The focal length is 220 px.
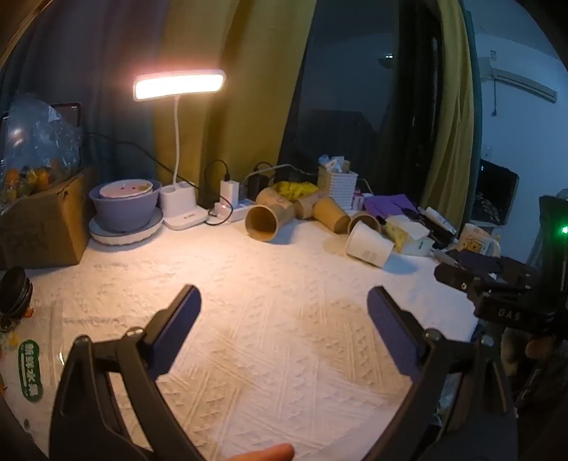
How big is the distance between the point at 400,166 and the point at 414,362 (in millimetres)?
1269

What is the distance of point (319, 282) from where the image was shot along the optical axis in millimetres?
341

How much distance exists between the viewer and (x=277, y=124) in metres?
0.543

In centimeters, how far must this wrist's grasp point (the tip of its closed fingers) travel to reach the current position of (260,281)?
20.3

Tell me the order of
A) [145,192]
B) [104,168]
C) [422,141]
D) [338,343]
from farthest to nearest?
[422,141], [104,168], [145,192], [338,343]

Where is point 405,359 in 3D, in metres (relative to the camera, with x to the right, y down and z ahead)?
(0.050, 0.053, 0.067)

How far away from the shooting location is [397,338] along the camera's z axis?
7.6cm

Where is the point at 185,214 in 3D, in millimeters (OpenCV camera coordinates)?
(-226, -37, 472)

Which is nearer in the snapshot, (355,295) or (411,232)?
(355,295)

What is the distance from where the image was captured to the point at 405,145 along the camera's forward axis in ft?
3.351

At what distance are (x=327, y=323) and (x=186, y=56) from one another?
1.798ft

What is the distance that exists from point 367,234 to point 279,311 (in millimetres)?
220

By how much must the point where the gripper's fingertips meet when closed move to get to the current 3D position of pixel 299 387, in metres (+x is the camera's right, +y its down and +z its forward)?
(0.017, 0.123, 0.046)

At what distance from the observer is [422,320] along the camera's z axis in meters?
0.266

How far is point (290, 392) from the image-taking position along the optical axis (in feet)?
0.557

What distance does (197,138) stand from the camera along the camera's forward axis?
1.435 ft

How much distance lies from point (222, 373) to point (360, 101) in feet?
3.315

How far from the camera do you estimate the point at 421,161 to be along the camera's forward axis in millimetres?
999

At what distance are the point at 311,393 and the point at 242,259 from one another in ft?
0.826

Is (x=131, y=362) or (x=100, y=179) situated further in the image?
(x=100, y=179)

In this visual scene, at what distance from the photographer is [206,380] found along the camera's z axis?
166 millimetres

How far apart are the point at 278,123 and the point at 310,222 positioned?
0.283 m

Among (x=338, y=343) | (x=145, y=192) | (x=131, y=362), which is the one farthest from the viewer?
(x=145, y=192)

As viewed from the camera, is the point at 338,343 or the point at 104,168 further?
the point at 104,168

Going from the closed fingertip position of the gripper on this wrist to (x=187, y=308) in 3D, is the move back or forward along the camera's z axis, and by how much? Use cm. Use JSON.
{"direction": "back", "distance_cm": 3.8}

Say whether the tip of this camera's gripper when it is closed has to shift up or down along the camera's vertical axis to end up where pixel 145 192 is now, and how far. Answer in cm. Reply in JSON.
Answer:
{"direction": "up", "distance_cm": 10.6}

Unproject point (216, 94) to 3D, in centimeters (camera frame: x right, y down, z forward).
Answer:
(-15.4, -31.4, 41.6)
